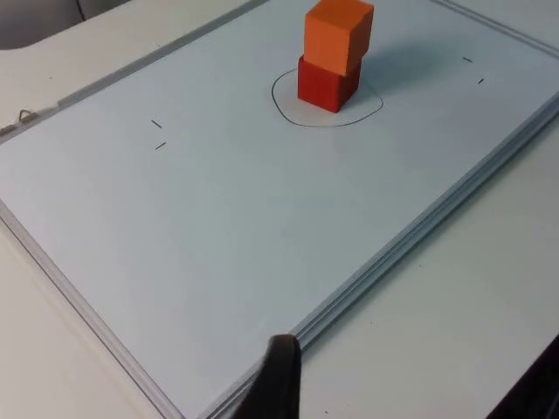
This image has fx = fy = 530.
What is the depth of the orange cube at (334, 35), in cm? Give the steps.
True span ≈ 6.7 cm
Endpoints: (305, 31), (369, 40)
Span in the image = √((369 − 305)² + (40 − 31)²) = 65 px
Distance = focal length × true span / span in the image = 530 × 6.7 / 65 = 54.6 cm
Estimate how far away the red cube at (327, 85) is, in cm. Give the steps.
True span ≈ 6.5 cm
Endpoints: (298, 82), (356, 88)
Span in the image = √((356 − 298)² + (88 − 82)²) = 58 px
Distance = focal length × true span / span in the image = 530 × 6.5 / 58 = 59.4 cm
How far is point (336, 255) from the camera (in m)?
0.462
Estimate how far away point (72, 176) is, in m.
0.529
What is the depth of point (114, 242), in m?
0.478
